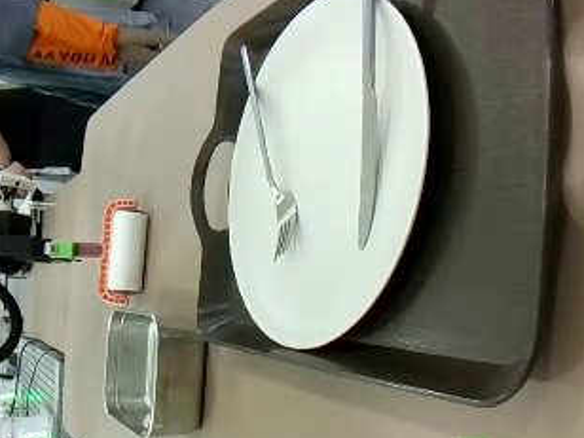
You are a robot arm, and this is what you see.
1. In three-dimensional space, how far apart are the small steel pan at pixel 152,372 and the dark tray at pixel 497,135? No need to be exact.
approximately 43 cm
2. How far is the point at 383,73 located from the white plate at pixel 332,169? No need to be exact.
approximately 8 cm
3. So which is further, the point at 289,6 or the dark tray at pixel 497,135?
the point at 289,6
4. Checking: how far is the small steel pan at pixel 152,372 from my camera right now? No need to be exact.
approximately 65 cm
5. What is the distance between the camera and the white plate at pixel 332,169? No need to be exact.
approximately 48 cm
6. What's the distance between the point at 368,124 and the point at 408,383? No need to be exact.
approximately 17 cm
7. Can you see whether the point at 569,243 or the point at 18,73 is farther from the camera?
the point at 18,73
